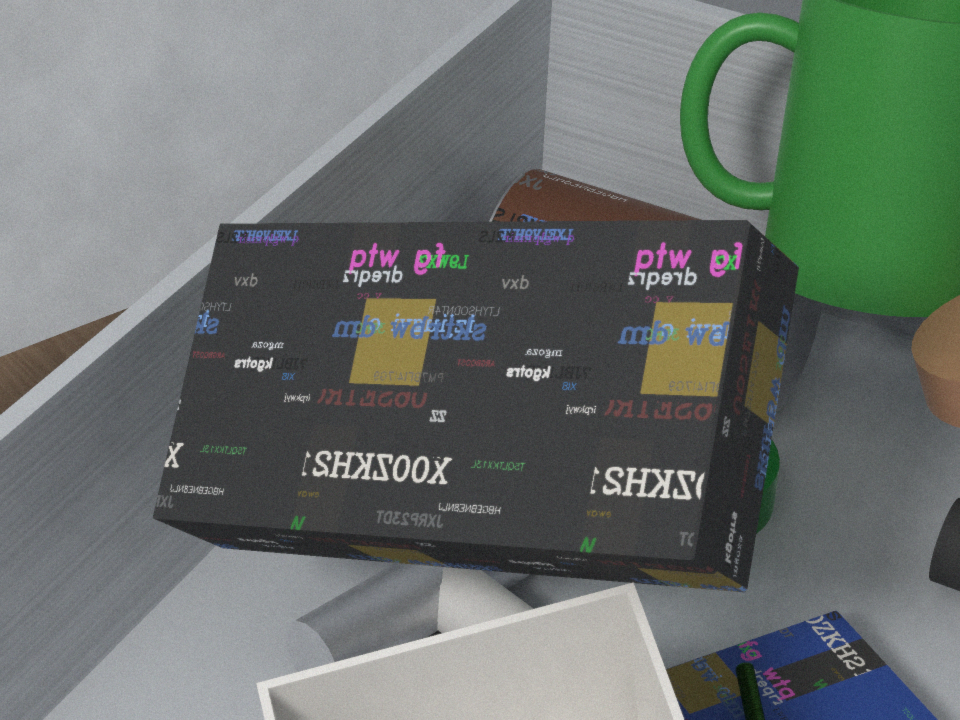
How far would I have to move to get from the mug at (853, 149) to the box at (486, 396) in a straight line (millimetres)?
=> 213 millimetres
How far does the point at (22, 365) sit from the point at (883, 78) (millimetres)?
=> 348 millimetres
Checking: how far is the point at (199, 599) from the point at (654, 587) (millimetres)?
=> 156 millimetres
Could you estimate how far the mug at (853, 149) is from the camera (millimetres)?
=> 793 millimetres
Where along the depth axis is the point at (654, 587), counting from the camera (millimetres)?
=> 811 millimetres
Would the point at (199, 599) be farther from the viewpoint than the box at (486, 396)? Reply YES or NO.
=> YES
Distance of the point at (22, 365) from the lens (millimetres)?
=> 907 millimetres
